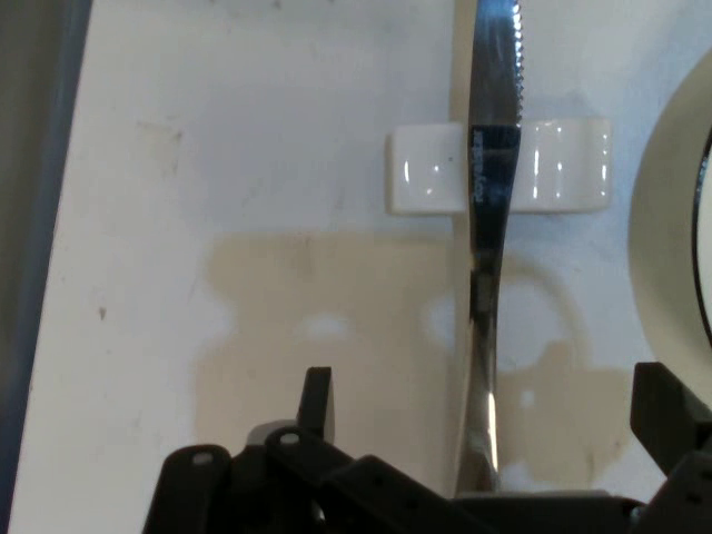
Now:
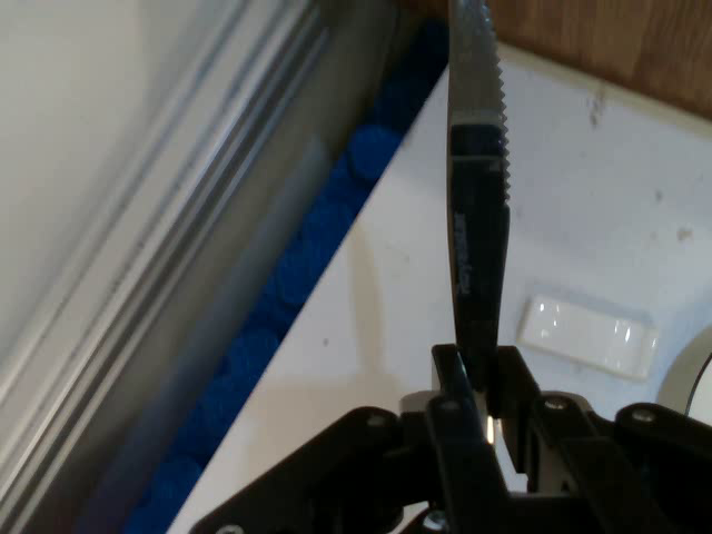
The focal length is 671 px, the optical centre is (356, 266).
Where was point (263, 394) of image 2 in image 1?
[40, 421]
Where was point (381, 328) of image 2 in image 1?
[179, 262]
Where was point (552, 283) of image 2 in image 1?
[418, 97]
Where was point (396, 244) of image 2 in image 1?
[153, 115]
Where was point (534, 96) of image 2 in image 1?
out of view
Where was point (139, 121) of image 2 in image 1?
out of view
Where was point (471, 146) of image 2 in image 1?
moved
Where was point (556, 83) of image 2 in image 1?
out of view
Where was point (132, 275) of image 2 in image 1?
out of view
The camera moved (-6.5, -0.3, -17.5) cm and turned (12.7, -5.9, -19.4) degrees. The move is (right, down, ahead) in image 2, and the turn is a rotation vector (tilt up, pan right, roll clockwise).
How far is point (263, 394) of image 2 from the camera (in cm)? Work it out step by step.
Same point in image 1: (40, 421)
Lens distortion: small
With the camera's turn undone = (40, 421) rotated by (-12.7, 5.9, 19.4) degrees = (46, 466)
Shift in x = 46 - 263 = -217 px
Pixels from centre = 46 - 356 = -310 px
Depth = (focal length * move right - pixels from centre * move ahead) / shift = (671 * (-6.5) - (-310) * (-17.5)) / (-217) = (-4361.5 - 5425) / (-217) = -9786.5 / (-217) = 45.1 cm
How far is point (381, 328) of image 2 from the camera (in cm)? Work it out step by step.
Same point in image 1: (179, 262)
Lens distortion: small
With the camera's turn undone = (179, 262) rotated by (-12.7, 5.9, 19.4) degrees = (235, 361)
Shift in x = 235 - 381 = -146 px
Pixels from centre = 235 - 356 = -121 px
Depth = (focal length * move right - pixels from centre * move ahead) / shift = (671 * (-6.5) - (-121) * (-17.5)) / (-146) = (-4361.5 - 2117.5) / (-146) = -6479 / (-146) = 44.4 cm
